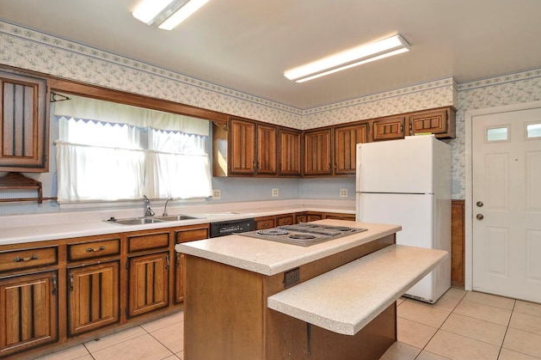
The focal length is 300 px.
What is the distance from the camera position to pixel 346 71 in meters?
3.33

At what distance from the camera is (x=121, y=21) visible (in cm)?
229

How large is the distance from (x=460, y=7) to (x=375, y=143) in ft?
5.27

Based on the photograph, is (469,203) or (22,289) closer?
(22,289)

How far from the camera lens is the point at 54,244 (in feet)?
7.12

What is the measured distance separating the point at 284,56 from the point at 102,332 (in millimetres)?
2852

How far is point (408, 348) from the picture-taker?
2.32 m

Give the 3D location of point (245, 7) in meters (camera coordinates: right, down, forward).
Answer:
(-0.17, -1.20, 2.12)

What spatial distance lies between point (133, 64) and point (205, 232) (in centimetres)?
179

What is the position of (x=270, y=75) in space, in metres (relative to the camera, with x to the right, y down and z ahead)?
(0.00, -1.18, 3.41)

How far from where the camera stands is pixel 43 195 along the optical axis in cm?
261

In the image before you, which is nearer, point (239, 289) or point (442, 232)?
point (239, 289)

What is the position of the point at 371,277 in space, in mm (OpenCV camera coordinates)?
(513, 492, 1539)

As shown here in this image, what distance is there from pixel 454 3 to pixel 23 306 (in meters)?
3.57

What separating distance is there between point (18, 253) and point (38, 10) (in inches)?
66.7

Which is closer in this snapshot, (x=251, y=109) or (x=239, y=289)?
(x=239, y=289)

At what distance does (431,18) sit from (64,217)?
341cm

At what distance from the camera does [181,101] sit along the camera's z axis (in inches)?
132

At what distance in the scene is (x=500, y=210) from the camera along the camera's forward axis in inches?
135

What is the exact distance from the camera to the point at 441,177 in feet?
10.9

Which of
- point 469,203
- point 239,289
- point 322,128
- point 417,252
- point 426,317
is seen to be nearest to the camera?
point 239,289

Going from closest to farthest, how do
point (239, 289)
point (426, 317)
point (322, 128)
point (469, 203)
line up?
1. point (239, 289)
2. point (426, 317)
3. point (469, 203)
4. point (322, 128)

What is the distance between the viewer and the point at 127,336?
2.48 meters
